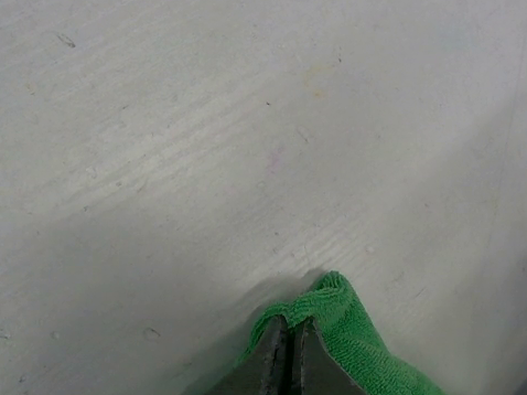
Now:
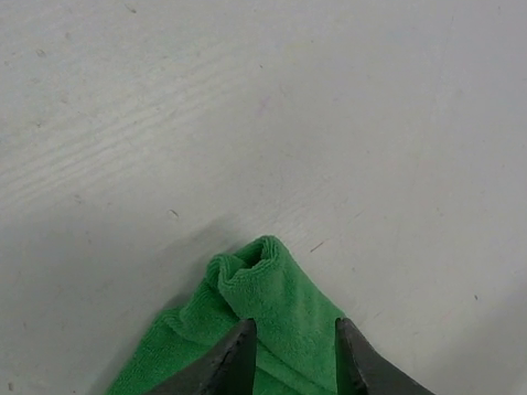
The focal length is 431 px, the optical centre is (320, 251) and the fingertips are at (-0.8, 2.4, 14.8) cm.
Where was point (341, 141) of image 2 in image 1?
[388, 196]
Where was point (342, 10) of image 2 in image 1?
[379, 12]
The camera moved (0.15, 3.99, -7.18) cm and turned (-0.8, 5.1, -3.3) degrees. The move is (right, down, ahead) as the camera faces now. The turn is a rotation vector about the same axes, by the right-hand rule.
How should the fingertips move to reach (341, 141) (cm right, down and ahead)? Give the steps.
Match in image 1: (388, 196)
Lens distortion: small
With the camera's turn undone = (388, 196) rotated by (0.8, -5.1, 3.3) degrees = (352, 193)
Shift in y = 193 - 141 = 52 px
Pixels from centre = 193 - 251 = -58 px
Depth = (focal length * move down - pixels from centre * move ahead) / shift = (431 * 3.99 - (-58) * (-7.18)) / 52 = (1719.69 - 416.44) / 52 = 1303.25 / 52 = 25.1 cm
Right of the camera = (x - centre x) * depth / focal length = (341 - 320) * 25.1 / 431 = 1.2 cm
Down from the camera = (y - centre y) * depth / focal length = (141 - 251) * 25.1 / 431 = -6.4 cm
Offset = (right, down, depth) - fingertips = (1.2, -6.4, 25.1) - (-0.8, 2.4, 14.8) = (2.0, -8.8, 10.3) cm
Between the fingers? no
